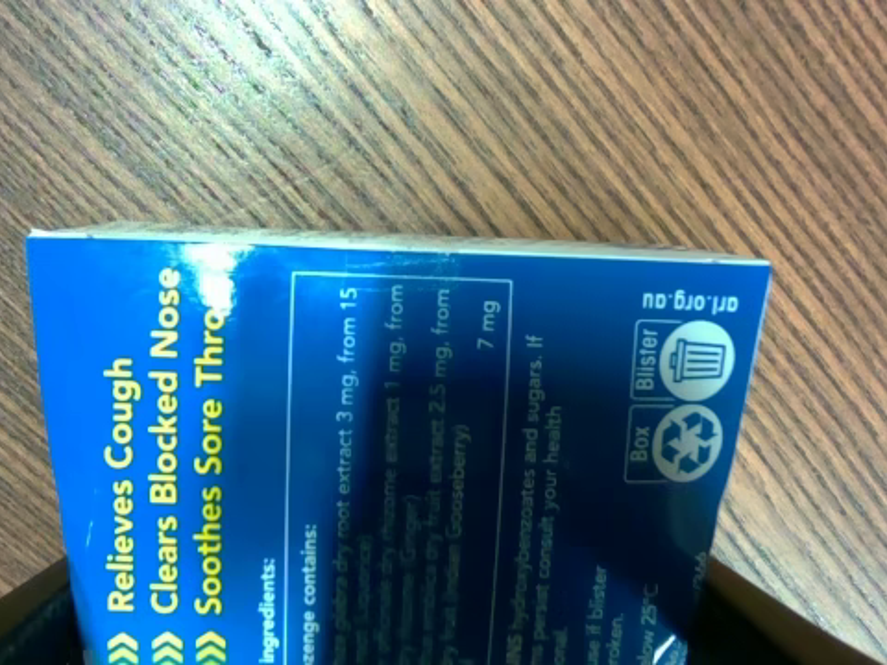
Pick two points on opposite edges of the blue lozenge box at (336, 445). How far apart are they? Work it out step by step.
Real size ~ 7.6 cm
Opposite edges: (50, 443), (734, 450)
Size in pixels = sqrt((734 - 50)**2 + (450 - 443)**2) = 684 px
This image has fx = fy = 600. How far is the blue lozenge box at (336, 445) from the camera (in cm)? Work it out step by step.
Distance = focal length * real size / size in pixels = 600 * 7.6 / 684 = 6.7 cm
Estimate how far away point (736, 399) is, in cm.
6.8
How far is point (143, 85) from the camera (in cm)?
9.0
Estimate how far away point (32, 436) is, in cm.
9.9
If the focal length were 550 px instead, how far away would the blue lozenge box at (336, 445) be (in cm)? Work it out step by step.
Distance = focal length * real size / size in pixels = 550 * 7.6 / 684 = 6.1 cm
